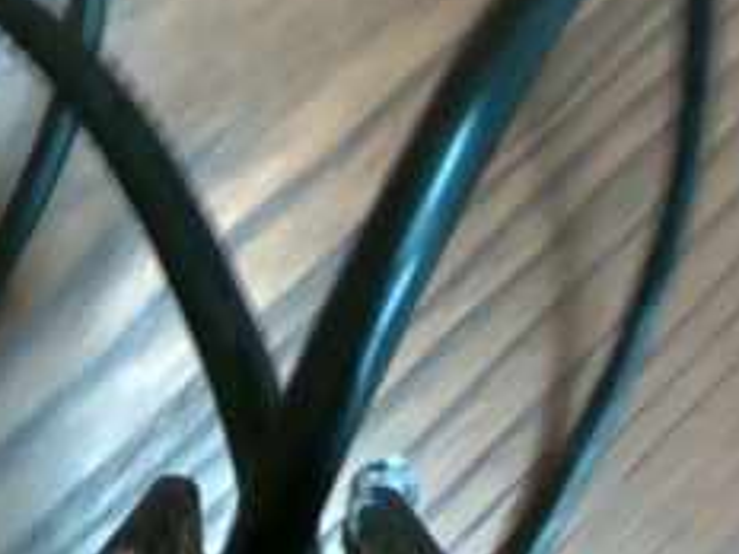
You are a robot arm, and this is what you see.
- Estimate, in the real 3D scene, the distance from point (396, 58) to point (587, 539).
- Approximately 87mm
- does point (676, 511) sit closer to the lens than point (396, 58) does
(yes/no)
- No
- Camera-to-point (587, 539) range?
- Approximately 181mm
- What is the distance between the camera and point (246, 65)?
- Approximately 141mm
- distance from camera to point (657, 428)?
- Approximately 185mm
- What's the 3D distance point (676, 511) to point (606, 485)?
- Approximately 17mm
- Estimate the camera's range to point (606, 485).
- Approximately 181mm
